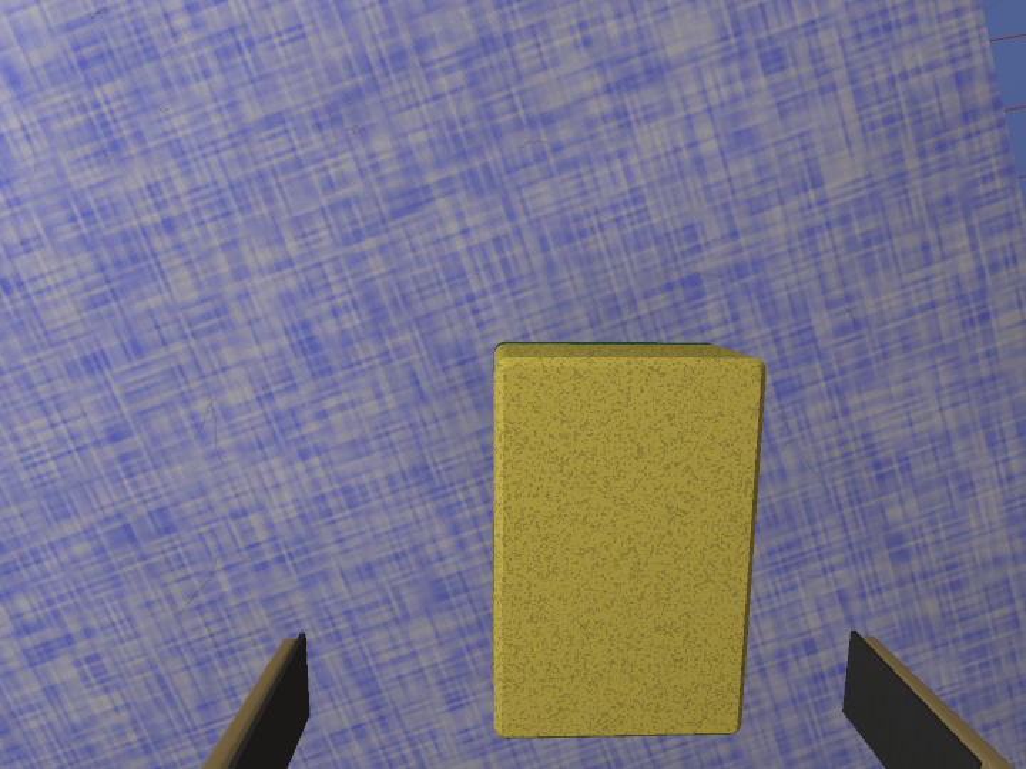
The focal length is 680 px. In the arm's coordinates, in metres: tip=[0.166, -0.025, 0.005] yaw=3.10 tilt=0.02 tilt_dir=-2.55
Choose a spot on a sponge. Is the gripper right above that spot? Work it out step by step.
Sponge: pixel (623, 537)
Going straight down, the gripper lands at: (548, 539)
Gap right in the image ≈ 0.019 m
Gap up in the image ≈ 0.001 m
Image right, in the arm's axes = (cos(yaw), sin(yaw)) = (cos(3.10), sin(3.10)) = (-0.999, 0.042)
Image up, in the arm's axes = (-sin(yaw), cos(yaw)) = (-0.042, -0.999)
Move = gap right × image right + gap up × image up = 0.019 × (-0.999, 0.042) + 0.001 × (-0.042, -0.999) = (-0.019, 0.000) m
Goal = tip + move = (0.166, -0.025) + (-0.019, 0.000) = (0.147, -0.025) m
Distance to move = √((-0.019)² + 0.000²) = 0.019 m
Lined up (within 0.02 m)? 0.019 < 0.02, so yes
